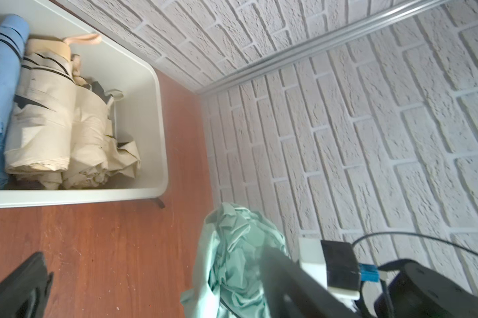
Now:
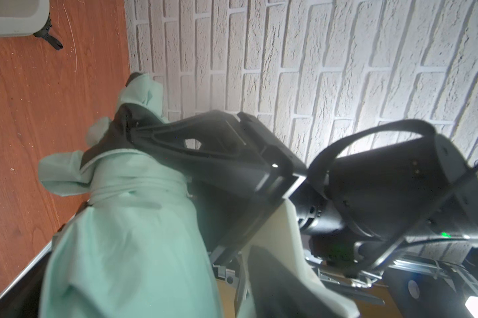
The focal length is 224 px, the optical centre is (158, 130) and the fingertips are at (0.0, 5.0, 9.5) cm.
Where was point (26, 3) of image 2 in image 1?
[156, 180]
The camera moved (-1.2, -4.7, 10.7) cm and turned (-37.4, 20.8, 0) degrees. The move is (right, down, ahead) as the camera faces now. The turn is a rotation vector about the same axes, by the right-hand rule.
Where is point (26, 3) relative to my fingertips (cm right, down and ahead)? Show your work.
Match in image 1: (156, 180)
Lens distortion: small
Corrected for the turn = (156, 180) rotated by (37.4, -20.8, 0) degrees = (64, 22)
Shift in x = 64 - 26 = 38 px
Pixels from centre = 64 - 158 = -94 px
Depth = (focal length × move right - pixels from centre × move ahead) / shift = (224 × (-1.2) - (-94) × 10.7) / 38 = (-268.8 - (-1005.8)) / 38 = 737 / 38 = 19.4 cm
Right of the camera ≈ -11.4 cm
Down from the camera ≈ -10.3 cm
Offset = (right, down, depth) - fingertips = (-11.4, -10.3, 19.4) - (0.0, 5.0, 9.5) = (-11.4, -15.3, 9.9) cm
Between the fingers? no
